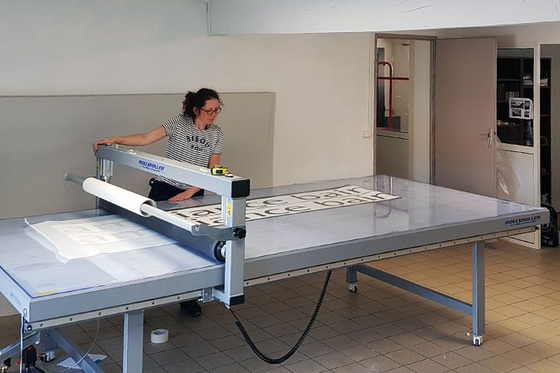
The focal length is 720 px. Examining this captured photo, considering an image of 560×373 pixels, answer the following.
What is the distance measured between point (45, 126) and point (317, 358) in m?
2.36

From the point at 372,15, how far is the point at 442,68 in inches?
133

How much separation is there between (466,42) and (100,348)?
4462 millimetres

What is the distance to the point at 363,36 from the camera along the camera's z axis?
652cm

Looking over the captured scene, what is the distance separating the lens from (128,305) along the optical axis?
8.98 feet

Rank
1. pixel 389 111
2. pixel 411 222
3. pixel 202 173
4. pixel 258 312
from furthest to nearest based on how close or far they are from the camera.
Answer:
pixel 389 111 → pixel 258 312 → pixel 411 222 → pixel 202 173

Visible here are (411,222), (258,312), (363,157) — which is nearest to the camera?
(411,222)

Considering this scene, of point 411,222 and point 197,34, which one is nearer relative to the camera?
point 411,222

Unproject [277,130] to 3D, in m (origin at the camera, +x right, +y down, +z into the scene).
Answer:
(-0.02, -0.47, 6.08)

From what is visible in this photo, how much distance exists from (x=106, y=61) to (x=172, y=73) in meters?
0.52

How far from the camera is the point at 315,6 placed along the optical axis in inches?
168

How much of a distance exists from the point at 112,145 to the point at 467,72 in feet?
12.8

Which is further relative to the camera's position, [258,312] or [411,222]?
[258,312]

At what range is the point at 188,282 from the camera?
2.87 metres

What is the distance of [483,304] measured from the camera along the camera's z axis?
172 inches

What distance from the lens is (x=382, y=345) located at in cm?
432

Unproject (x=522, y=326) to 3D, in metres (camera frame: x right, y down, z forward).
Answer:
(1.55, 0.90, 4.64)

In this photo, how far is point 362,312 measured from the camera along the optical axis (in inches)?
194

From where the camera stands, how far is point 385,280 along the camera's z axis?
4.87 meters

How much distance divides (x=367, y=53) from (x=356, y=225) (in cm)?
311

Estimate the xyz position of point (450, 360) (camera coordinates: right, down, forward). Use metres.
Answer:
(0.96, 0.99, 4.11)

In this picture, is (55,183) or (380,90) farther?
(380,90)

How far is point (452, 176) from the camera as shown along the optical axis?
7.20m
